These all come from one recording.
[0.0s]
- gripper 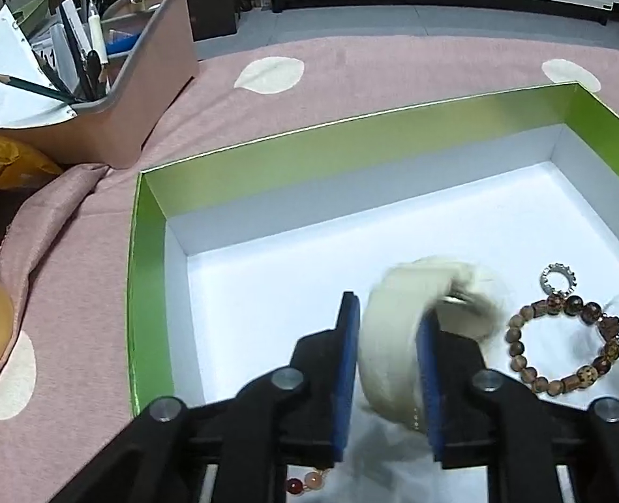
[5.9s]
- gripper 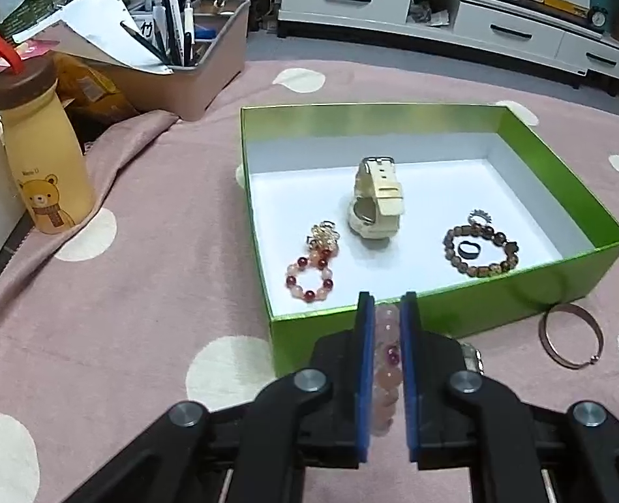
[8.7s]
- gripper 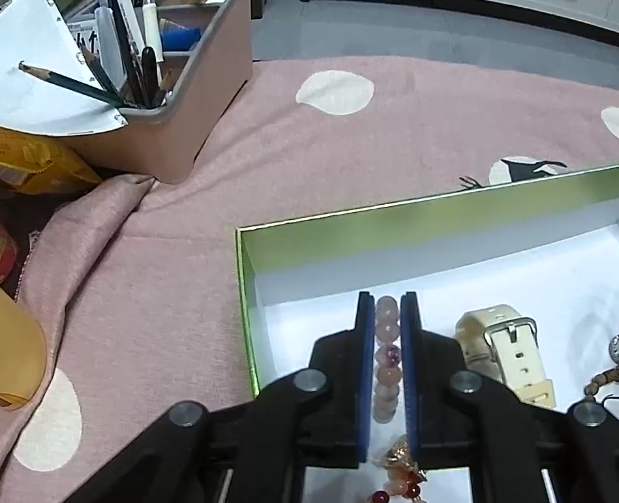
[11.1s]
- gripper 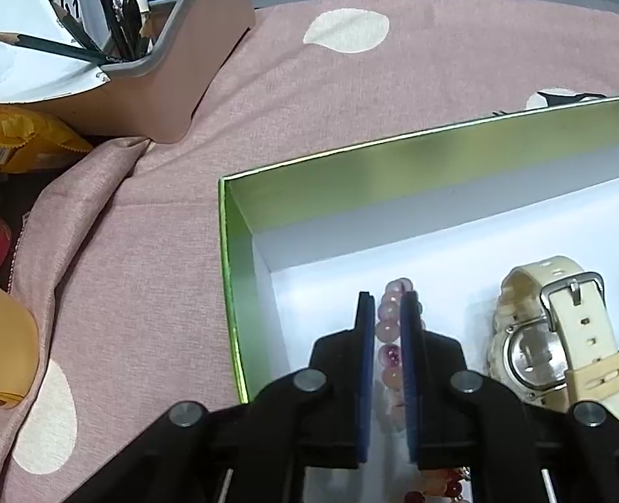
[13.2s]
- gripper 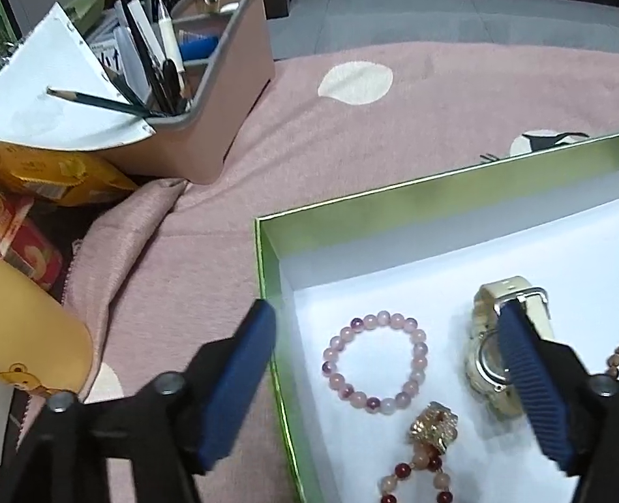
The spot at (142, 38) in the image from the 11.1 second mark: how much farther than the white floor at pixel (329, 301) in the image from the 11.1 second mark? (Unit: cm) 3.1 cm.
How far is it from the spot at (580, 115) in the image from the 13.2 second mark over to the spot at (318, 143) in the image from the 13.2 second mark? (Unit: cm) 23.8 cm.
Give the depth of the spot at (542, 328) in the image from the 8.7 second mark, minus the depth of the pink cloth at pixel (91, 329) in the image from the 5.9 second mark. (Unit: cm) -4.8 cm.
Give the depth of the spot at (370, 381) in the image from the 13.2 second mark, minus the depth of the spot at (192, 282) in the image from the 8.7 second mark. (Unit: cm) -3.6 cm.
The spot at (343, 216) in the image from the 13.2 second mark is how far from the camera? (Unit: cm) 19.0 cm.
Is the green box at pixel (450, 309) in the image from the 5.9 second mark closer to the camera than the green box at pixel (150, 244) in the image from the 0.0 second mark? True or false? False.
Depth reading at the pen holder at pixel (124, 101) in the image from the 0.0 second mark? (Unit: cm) 28.0 cm.
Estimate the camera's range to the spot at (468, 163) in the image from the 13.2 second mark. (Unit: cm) 27.6 cm.
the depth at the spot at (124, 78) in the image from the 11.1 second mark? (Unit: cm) 20.1 cm.
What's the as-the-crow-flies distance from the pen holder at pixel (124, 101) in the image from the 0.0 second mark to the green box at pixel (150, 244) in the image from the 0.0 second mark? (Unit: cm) 16.6 cm.
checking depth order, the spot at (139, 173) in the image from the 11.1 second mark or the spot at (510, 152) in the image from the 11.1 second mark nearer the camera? The spot at (510, 152) in the image from the 11.1 second mark.
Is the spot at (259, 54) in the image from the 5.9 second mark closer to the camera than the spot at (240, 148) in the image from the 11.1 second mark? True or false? False.
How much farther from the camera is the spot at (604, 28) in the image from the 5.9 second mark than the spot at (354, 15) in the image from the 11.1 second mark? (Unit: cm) 131.0 cm.
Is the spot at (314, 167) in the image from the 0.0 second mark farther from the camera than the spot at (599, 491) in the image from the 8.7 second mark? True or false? True.
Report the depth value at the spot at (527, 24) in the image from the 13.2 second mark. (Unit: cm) 116.6 cm.
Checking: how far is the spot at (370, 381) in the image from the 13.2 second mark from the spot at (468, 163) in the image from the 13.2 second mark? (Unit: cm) 17.6 cm.
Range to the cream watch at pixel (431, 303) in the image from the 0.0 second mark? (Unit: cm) 11.1 cm.
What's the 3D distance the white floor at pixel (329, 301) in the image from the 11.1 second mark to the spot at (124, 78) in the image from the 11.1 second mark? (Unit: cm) 16.9 cm.
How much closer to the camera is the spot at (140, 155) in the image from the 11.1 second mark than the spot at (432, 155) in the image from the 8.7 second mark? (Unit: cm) 4.6 cm.
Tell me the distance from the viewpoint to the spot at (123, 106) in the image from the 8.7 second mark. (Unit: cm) 23.7 cm.
